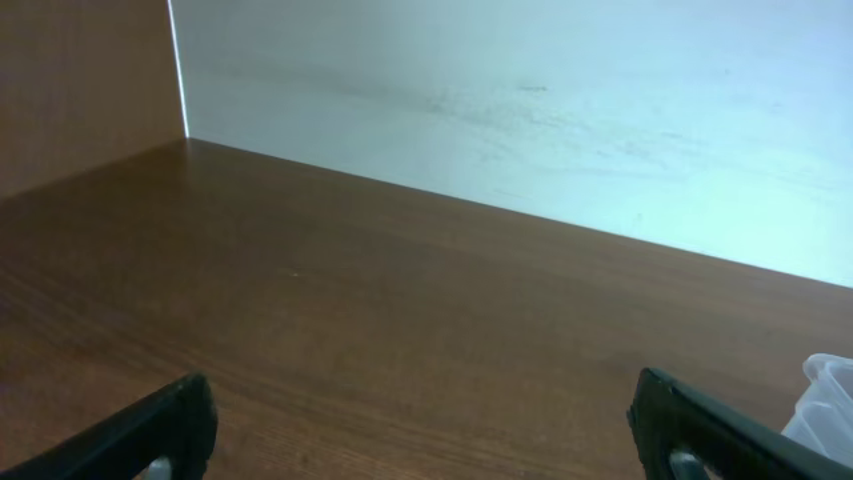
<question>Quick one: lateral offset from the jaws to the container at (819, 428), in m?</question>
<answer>For the container at (819, 428): 0.217 m right.</answer>
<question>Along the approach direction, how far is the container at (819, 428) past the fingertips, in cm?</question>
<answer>9.8 cm along the approach axis.</answer>
